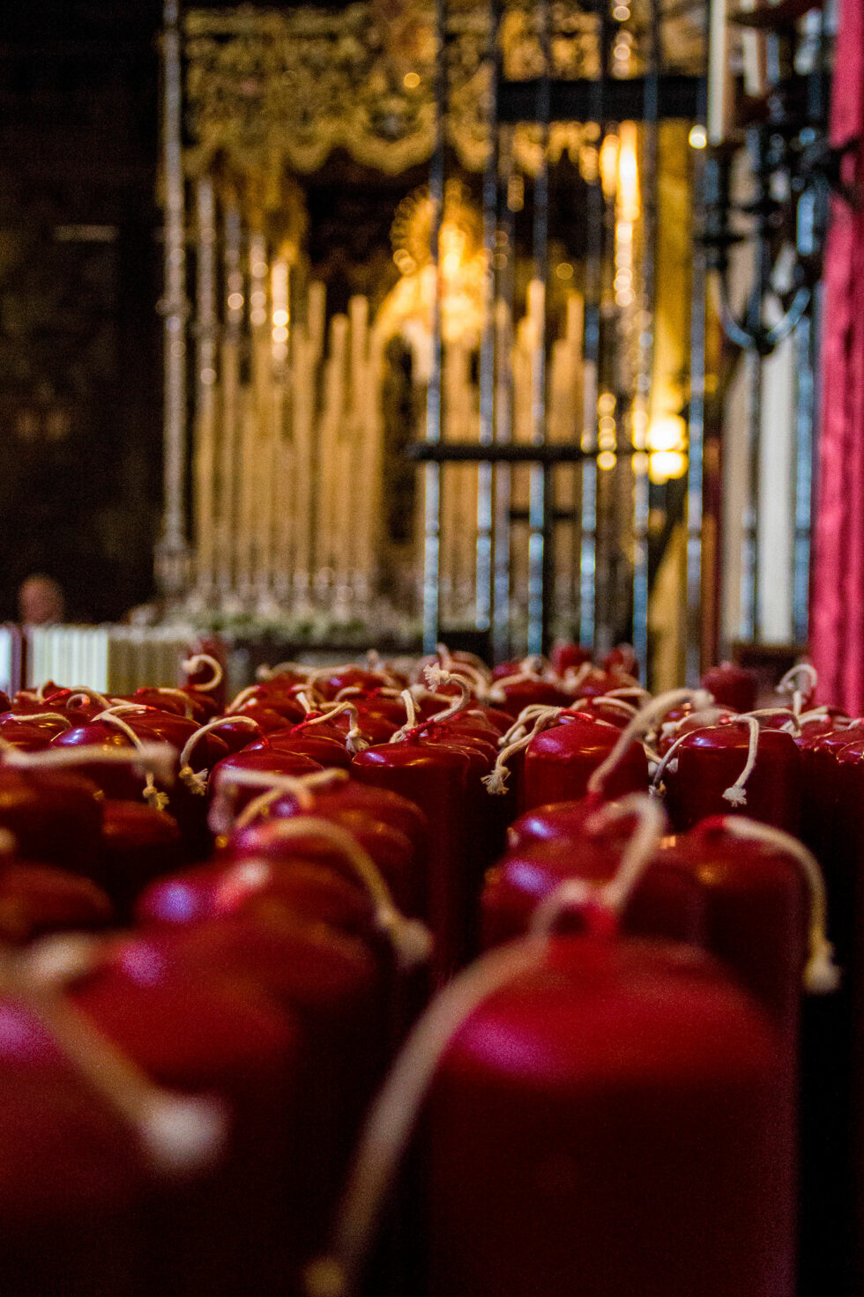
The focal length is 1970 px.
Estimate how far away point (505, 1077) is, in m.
0.667
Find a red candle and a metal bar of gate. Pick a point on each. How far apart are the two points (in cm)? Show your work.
Red candle: at (445, 832), depth ≈ 98.7 cm
Metal bar of gate: at (503, 407), depth ≈ 497.6 cm
Gap in the image plane ≈ 72.2 cm
Depth gap = 497.6 − 98.7 = 398.9 cm
Straight-line distance = √(gap in the image plane² + depth gap²) = √(72.2² + 398.9²) = 405.4 cm
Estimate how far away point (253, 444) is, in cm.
665.0
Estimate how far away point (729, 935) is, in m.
0.819
